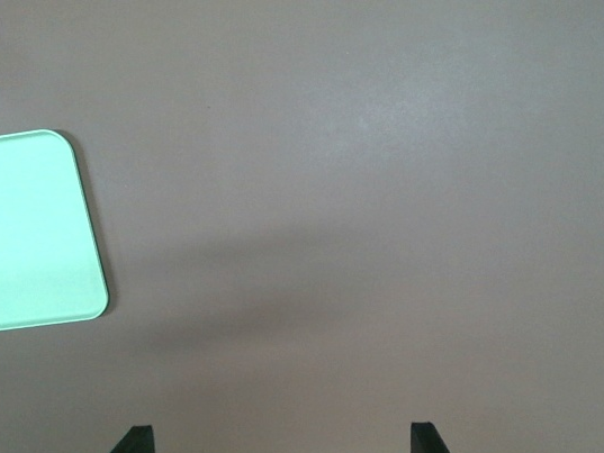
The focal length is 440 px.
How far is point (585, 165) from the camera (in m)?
0.57
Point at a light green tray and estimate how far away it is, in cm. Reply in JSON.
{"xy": [25, 269], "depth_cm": 61.7}
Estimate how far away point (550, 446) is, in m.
0.66
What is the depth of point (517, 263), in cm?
59.8
